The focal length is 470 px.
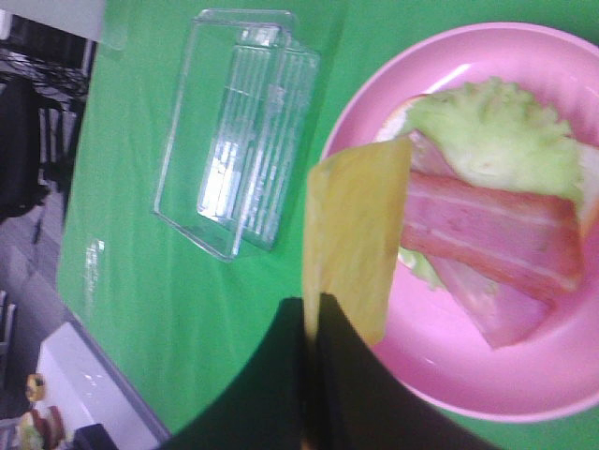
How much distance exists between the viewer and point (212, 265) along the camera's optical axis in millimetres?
451

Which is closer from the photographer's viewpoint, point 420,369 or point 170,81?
point 420,369

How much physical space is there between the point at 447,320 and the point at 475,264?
5.2 centimetres

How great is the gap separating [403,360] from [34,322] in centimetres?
330.9

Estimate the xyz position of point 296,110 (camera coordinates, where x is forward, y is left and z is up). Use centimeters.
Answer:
(39.0, 0.3, 8.1)

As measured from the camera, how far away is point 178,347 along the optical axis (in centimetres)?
48.2

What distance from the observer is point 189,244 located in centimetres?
48.3

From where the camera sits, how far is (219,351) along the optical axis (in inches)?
17.08

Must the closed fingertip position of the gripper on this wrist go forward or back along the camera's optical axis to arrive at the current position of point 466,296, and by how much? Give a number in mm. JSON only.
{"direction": "forward", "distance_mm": 126}

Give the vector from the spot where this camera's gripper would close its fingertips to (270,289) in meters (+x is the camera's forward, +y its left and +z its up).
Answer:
(0.274, 0.025, -0.038)

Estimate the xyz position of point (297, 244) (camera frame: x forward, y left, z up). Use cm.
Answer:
(37.8, 0.2, -3.0)

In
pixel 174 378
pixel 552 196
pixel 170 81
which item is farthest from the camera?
pixel 170 81

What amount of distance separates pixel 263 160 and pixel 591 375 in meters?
0.282

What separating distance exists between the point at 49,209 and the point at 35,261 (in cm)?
38.3

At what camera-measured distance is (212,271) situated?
450 millimetres

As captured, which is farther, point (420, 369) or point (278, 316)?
point (420, 369)

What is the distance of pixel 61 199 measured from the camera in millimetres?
2855

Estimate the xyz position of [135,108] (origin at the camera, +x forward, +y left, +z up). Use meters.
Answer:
(0.589, 0.206, 0.124)

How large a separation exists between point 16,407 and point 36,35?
7.813ft

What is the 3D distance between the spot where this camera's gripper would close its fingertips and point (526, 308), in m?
0.151

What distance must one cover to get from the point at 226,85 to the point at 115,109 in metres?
0.242

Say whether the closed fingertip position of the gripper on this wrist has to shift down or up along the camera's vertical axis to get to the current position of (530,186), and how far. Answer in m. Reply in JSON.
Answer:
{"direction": "up", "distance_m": 0.042}

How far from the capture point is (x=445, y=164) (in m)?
0.265

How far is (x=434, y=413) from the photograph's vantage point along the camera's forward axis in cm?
6.9

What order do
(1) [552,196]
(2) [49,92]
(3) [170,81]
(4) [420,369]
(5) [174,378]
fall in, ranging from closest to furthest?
(1) [552,196]
(4) [420,369]
(5) [174,378]
(3) [170,81]
(2) [49,92]

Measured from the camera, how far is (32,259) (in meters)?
3.107
